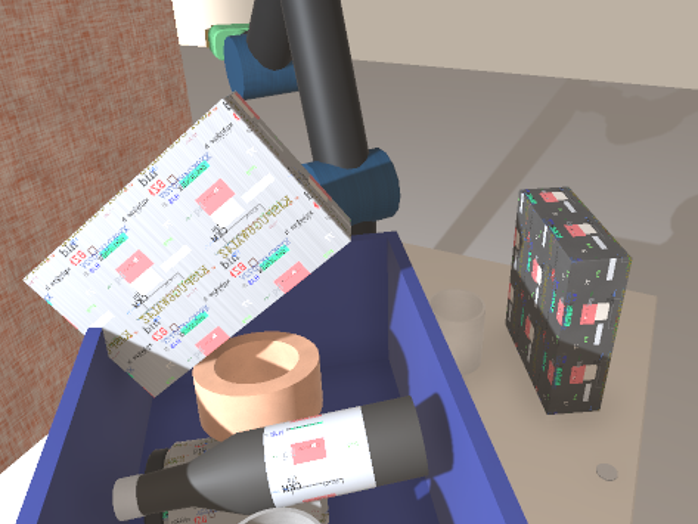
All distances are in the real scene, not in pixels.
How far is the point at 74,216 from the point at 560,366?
0.697 metres

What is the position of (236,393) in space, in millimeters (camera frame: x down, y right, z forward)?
(107, -92, 512)

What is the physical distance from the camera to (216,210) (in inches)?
19.77

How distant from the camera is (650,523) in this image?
145.0cm

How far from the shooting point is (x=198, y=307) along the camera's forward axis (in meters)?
0.535

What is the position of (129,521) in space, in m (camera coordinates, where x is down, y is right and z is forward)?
(0.234, -0.198, 0.571)

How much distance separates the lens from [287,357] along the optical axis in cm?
59.3

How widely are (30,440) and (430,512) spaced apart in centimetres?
65.2

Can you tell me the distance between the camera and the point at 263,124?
521 mm

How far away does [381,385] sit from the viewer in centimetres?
70.6

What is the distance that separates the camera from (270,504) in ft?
1.498

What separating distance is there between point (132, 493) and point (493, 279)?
578 mm

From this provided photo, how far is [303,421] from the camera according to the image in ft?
1.559

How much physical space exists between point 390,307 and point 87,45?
570 mm

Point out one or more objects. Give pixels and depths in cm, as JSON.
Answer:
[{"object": "box", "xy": [194, 247], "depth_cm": 51.4}, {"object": "bottle", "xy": [287, 464], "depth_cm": 45.1}]
